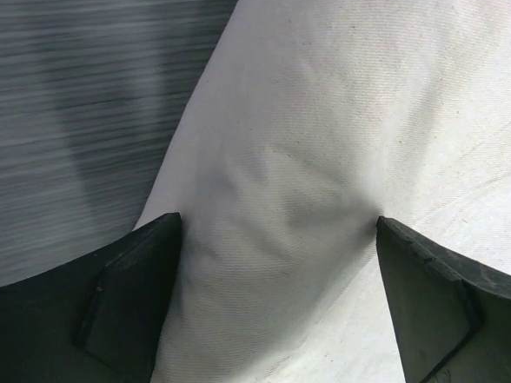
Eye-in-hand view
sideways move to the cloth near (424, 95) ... right by 59mm
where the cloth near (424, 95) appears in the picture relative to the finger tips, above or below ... above
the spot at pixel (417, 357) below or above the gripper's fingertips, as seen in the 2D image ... below
